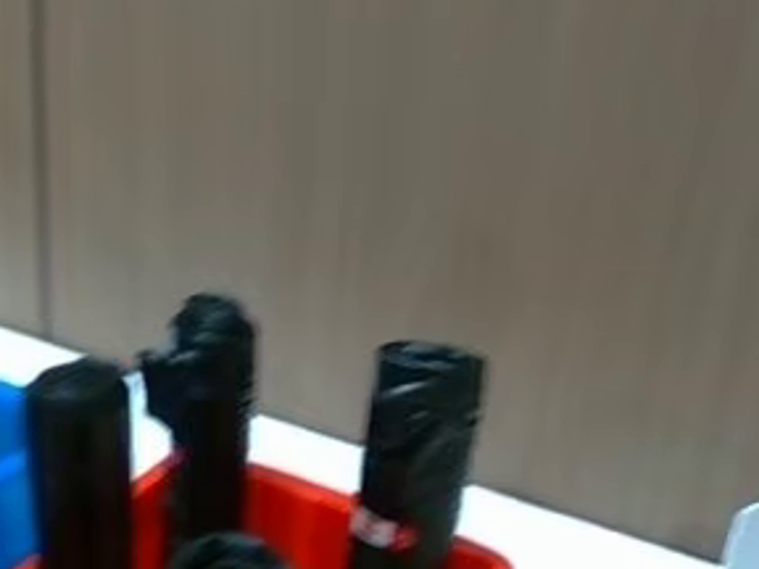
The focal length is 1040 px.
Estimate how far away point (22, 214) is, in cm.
75.6
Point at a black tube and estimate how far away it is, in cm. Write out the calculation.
Position in the image: (425, 409)
Edge pixels: (355, 524), (449, 538)
Apparent size = √((449 − 355)² + (538 − 524)²) = 95 px
Real size ≈ 3.9 cm
Depth = focal length × real size ÷ apparent size = 1040 × 3.9 ÷ 95 = 42.7 cm
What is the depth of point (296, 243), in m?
0.650
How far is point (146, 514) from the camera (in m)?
0.495
